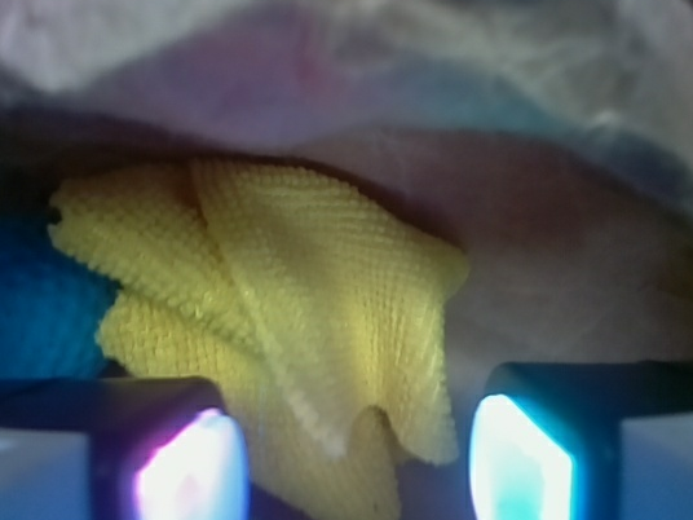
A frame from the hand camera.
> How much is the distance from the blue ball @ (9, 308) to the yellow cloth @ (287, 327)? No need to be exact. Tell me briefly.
approx 54 millimetres
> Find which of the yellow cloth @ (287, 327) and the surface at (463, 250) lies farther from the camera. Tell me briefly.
The surface at (463, 250) is deeper.
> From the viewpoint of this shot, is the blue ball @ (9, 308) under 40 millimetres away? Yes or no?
No.
